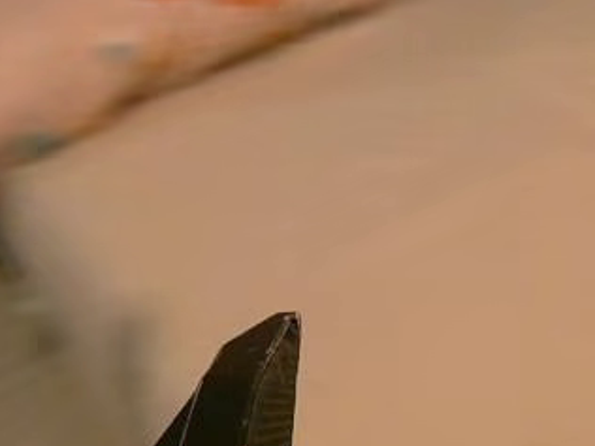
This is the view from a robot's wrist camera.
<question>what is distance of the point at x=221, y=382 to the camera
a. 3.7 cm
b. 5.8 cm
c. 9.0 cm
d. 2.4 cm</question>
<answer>c.</answer>
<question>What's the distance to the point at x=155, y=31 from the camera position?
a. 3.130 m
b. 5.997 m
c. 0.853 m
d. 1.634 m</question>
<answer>c.</answer>
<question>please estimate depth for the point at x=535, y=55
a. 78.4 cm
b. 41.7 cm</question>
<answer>a.</answer>
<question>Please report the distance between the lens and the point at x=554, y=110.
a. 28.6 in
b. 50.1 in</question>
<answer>a.</answer>
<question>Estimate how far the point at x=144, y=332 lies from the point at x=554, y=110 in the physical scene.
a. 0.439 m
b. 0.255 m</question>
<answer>a.</answer>
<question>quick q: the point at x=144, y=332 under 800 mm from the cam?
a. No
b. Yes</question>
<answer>b.</answer>
